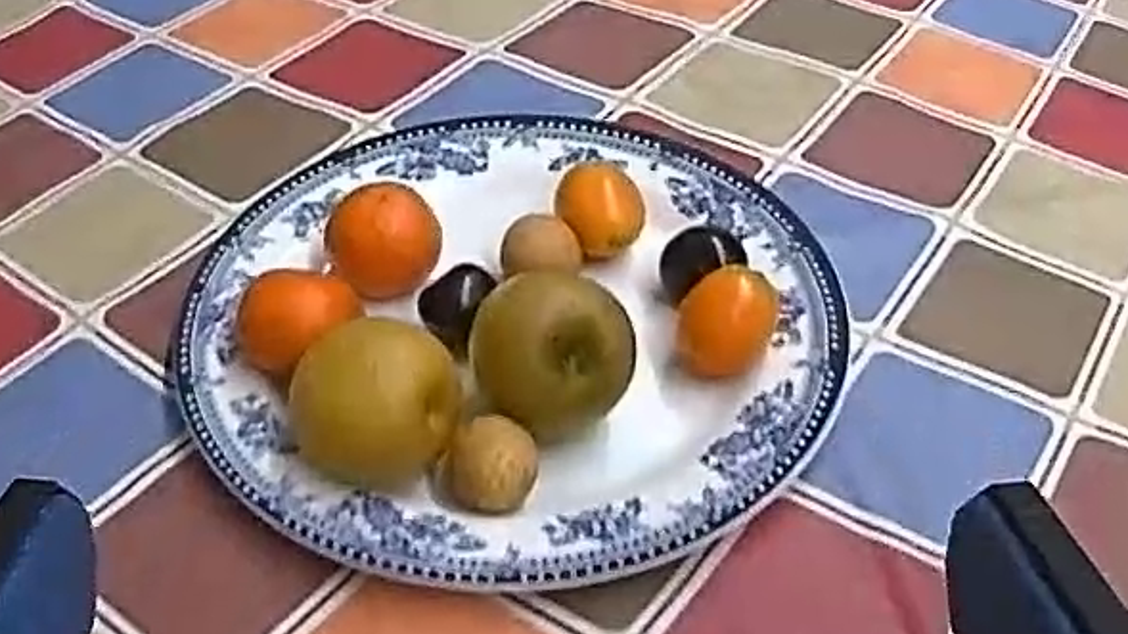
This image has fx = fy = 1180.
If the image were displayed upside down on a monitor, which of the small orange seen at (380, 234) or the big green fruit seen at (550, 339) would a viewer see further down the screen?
the small orange
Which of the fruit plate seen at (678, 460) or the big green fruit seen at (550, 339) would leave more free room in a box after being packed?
the big green fruit
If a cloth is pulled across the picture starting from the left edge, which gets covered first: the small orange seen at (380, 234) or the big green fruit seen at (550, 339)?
the small orange
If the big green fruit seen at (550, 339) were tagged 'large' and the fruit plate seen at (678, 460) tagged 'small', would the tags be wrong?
yes
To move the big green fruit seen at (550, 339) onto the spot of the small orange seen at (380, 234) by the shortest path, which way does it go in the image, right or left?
left
